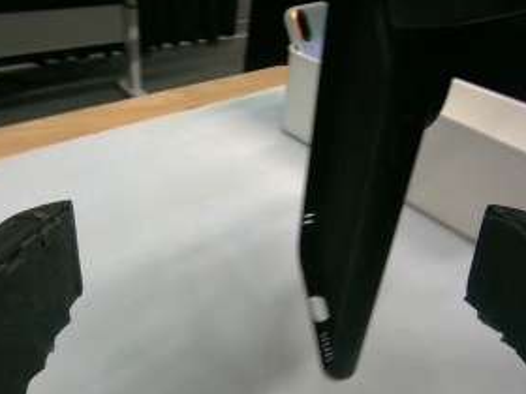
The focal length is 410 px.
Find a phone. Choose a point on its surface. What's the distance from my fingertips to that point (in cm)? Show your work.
Where the fingertips would meet: at (271, 232), depth ≈ 11.4 cm
Phone: at (307, 15), depth ≈ 41.2 cm
Ahead = object depth - fingertip depth = 41.2 - 11.4 = 29.8 cm
Right of the fingertips ≈ 6.2 cm
Down from the fingertips ≈ -20.0 cm
Distance = √(ahead² + right² + down²) = √(29.8² + 6.2² + (-20.0)²) = 36.4 cm
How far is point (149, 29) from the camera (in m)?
2.320
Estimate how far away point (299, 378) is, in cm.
24.0
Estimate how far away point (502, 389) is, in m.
0.248
